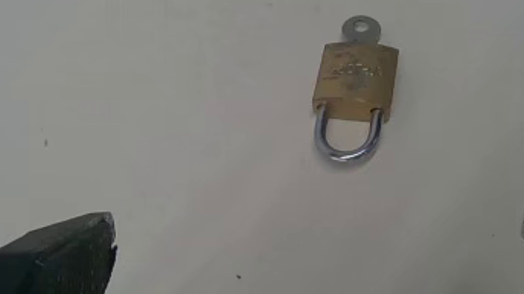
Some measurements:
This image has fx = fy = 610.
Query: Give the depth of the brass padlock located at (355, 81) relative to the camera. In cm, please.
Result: 17.3 cm
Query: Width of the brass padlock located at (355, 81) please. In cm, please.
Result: 2.2 cm
